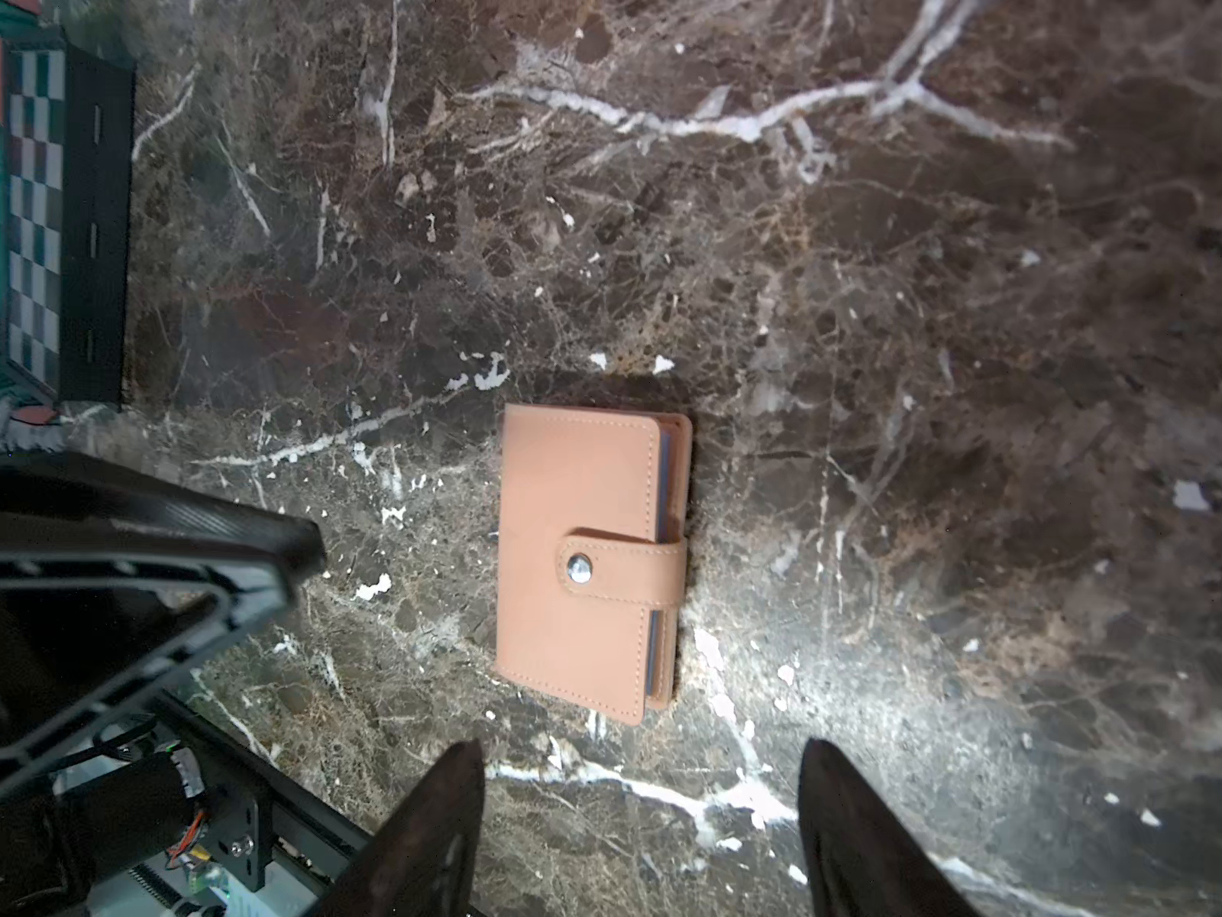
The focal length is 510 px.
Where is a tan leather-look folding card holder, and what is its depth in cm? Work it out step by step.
Pixel: (593, 469)
Opposite edges: (585, 706), (598, 410)
Size in the image = sqrt((598 - 585)^2 + (706 - 410)^2) = 296 px
True size ≈ 10.5 cm
Distance = focal length * true size / size in the image = 510 * 10.5 / 296 = 18.1 cm
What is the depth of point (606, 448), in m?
0.181
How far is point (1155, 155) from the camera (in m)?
0.126
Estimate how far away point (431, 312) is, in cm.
24.8
